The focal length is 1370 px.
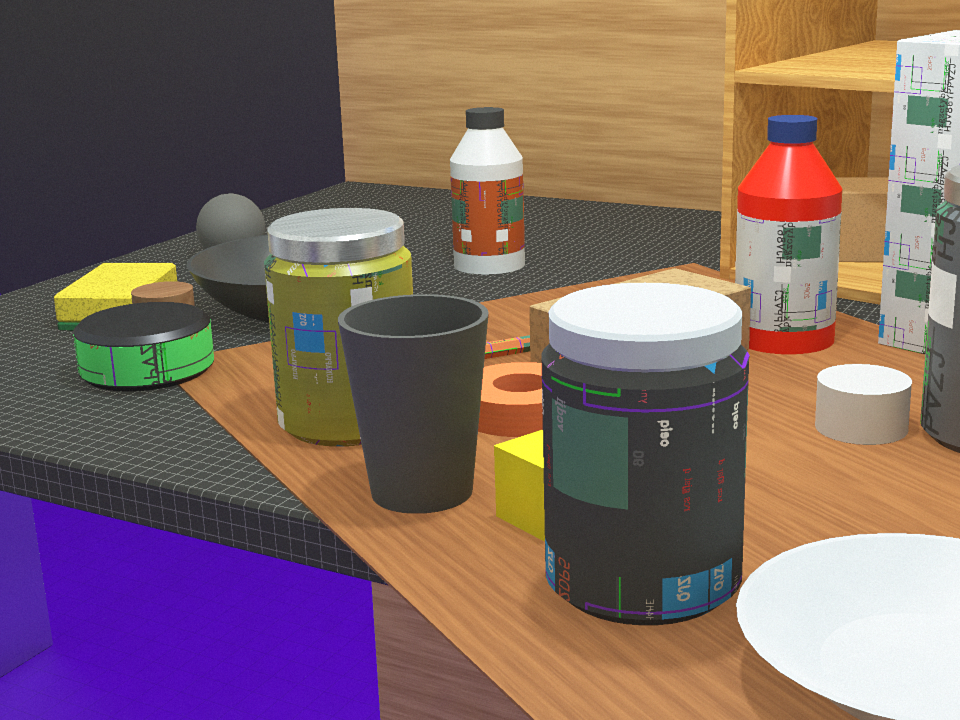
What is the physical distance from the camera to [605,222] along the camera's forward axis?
4.072 feet

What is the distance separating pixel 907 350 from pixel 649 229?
37.9 centimetres

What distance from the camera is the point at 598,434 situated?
0.526m

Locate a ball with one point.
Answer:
(228, 220)

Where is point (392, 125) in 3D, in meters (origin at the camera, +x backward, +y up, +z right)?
(-1.432, 0.245, -0.092)

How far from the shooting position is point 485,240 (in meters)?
1.074

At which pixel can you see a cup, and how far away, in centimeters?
[417,396], 63.3 centimeters

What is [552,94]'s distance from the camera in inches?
52.44

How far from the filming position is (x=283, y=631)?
235.2cm

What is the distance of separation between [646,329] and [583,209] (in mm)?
788

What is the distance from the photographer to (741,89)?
1002 mm

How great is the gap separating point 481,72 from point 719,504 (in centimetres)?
89.7

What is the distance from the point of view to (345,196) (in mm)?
1389

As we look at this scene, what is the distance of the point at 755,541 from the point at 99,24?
10.845 feet

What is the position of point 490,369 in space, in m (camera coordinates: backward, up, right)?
(-0.801, -0.006, 0.006)

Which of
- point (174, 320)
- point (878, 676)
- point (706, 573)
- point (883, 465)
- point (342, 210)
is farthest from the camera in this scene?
point (174, 320)

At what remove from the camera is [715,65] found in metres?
1.244

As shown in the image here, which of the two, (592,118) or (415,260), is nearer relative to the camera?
(415,260)

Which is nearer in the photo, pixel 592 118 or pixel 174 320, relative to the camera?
pixel 174 320
